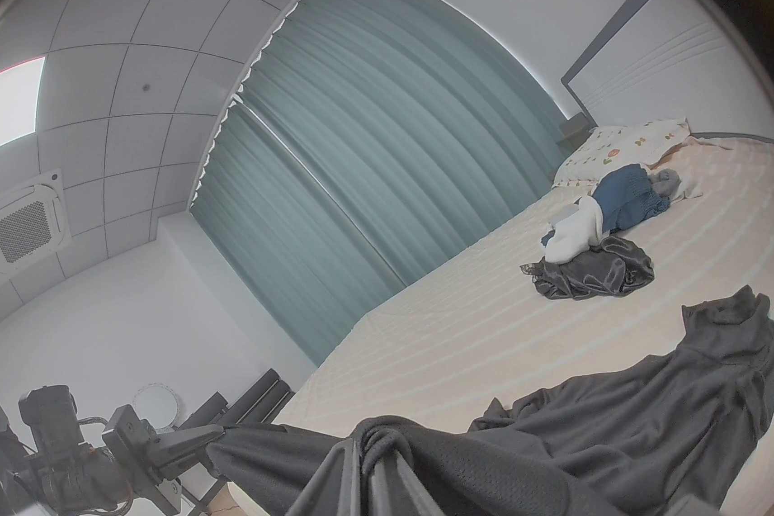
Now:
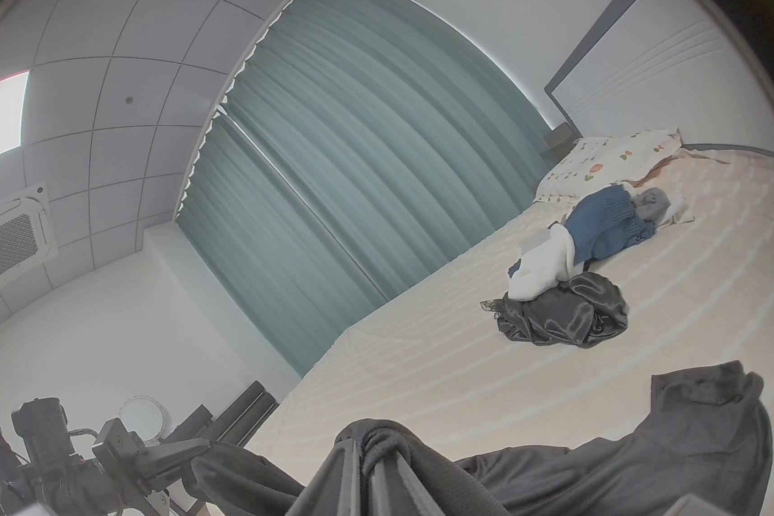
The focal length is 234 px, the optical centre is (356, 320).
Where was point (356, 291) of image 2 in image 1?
[375, 278]
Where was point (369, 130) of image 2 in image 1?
[388, 118]
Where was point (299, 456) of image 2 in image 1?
[336, 426]
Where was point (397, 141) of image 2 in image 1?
[416, 129]
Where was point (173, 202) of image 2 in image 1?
[187, 192]
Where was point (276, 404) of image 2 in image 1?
[292, 391]
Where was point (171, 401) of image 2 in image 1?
[185, 389]
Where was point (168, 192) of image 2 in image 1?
[183, 181]
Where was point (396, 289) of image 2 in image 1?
[415, 275]
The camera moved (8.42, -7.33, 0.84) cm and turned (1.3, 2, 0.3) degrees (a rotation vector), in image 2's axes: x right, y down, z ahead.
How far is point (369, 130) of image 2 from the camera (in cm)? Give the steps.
Same point in image 1: (388, 118)
Lens distortion: too large to triangulate
Estimated depth ≈ 135.9 cm
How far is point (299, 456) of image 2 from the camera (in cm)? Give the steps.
Same point in image 1: (336, 426)
Lens distortion: too large to triangulate
Estimated depth ≈ 58.7 cm
